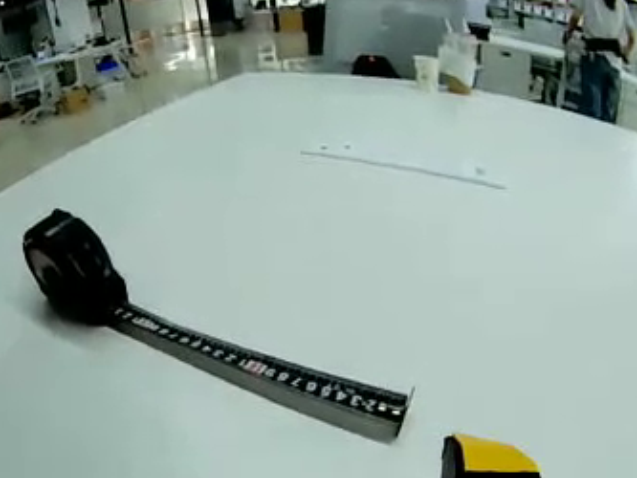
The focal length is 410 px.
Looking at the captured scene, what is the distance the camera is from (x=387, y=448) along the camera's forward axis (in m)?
0.218

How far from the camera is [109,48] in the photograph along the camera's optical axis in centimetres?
398.4

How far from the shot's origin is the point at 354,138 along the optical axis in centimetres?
64.1

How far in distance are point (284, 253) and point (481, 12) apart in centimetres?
554.4

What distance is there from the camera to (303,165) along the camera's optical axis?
54.9 centimetres

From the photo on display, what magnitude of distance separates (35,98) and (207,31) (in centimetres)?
233.6

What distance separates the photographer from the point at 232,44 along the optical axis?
15.308 ft

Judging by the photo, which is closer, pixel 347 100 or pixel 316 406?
pixel 316 406

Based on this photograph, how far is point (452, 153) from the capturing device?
1.943 ft

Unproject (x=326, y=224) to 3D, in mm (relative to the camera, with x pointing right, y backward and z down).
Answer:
(8, -423, -15)

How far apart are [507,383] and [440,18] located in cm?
107.9

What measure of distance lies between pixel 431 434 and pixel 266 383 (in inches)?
4.38

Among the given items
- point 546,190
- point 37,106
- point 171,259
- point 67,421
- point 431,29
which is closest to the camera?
point 67,421

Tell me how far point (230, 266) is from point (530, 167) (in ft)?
1.579

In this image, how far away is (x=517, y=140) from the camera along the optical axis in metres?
0.663

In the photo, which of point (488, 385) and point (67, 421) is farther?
point (488, 385)

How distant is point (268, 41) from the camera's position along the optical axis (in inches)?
190.67

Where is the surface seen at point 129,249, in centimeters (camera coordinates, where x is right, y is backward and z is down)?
(-19.3, -38.3, 1.1)

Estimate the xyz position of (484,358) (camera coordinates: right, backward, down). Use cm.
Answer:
(12.8, -27.5, 8.5)

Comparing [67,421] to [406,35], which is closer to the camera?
[67,421]

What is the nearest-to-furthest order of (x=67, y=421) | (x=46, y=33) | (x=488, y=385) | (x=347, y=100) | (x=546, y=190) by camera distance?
(x=67, y=421) < (x=488, y=385) < (x=546, y=190) < (x=347, y=100) < (x=46, y=33)

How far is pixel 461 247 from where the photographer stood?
1.281 feet

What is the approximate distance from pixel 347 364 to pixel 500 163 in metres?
0.441
